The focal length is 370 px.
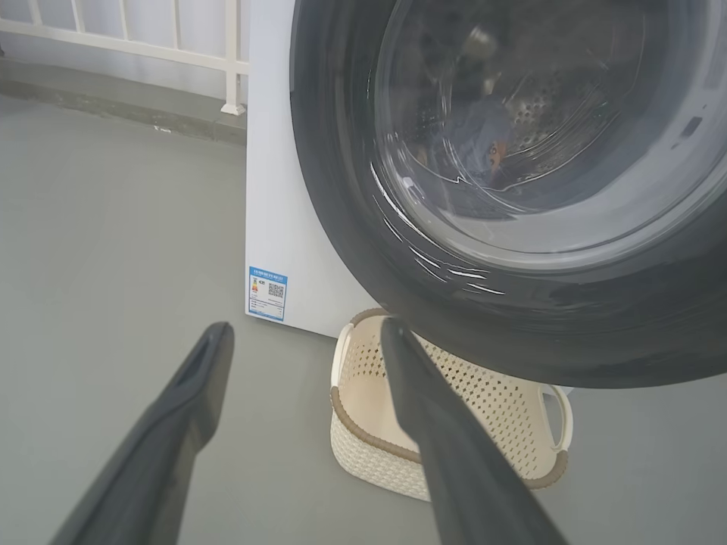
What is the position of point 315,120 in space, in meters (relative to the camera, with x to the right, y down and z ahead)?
(-0.052, -0.164, 0.392)

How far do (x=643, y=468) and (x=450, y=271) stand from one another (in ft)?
1.522

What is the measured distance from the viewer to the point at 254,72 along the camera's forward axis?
1.310ft

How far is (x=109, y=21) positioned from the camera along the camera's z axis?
3.340 feet

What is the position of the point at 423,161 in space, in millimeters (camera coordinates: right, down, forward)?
(74, -137, 466)

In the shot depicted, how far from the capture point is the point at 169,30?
3.361 feet

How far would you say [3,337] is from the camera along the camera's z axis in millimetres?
511

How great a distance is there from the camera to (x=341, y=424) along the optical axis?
41.3 centimetres

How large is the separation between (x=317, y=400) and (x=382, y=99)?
0.432 meters

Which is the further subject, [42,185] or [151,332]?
[42,185]

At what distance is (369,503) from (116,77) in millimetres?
1462

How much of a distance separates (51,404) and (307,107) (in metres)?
0.525

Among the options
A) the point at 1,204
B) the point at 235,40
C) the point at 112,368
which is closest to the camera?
the point at 112,368

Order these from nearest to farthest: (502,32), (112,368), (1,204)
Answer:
(502,32)
(112,368)
(1,204)

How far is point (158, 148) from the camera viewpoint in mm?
1055

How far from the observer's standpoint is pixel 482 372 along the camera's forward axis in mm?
594

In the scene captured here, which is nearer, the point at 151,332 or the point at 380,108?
the point at 380,108

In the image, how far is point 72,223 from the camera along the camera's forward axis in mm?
733

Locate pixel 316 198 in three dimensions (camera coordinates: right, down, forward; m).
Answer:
(-0.058, -0.091, 0.454)

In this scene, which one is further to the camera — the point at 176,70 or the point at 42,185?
the point at 176,70

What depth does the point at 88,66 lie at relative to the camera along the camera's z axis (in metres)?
1.128

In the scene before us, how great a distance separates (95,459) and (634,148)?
2.407ft

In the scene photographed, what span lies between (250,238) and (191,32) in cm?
90.1
